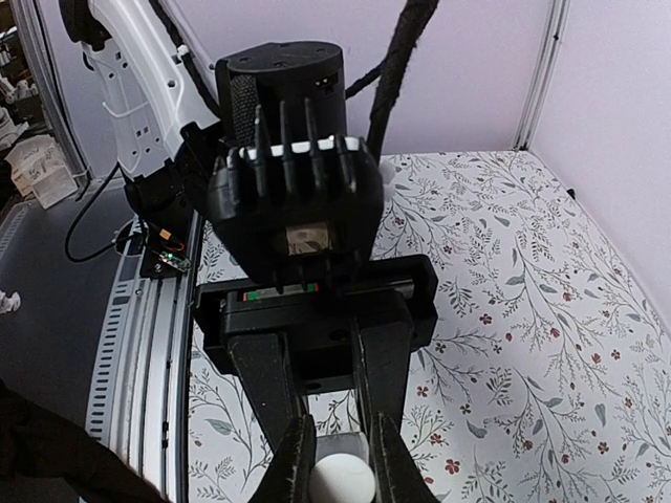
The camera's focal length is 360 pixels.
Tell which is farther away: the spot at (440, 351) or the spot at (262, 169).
Between the spot at (440, 351) and the spot at (262, 169), the object deeper in the scene is the spot at (440, 351).
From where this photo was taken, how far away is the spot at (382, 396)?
The camera sees the spot at (382, 396) at a depth of 11.2 cm.
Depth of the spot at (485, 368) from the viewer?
Along the camera's viewing axis, the spot at (485, 368) is 38.9 cm out.
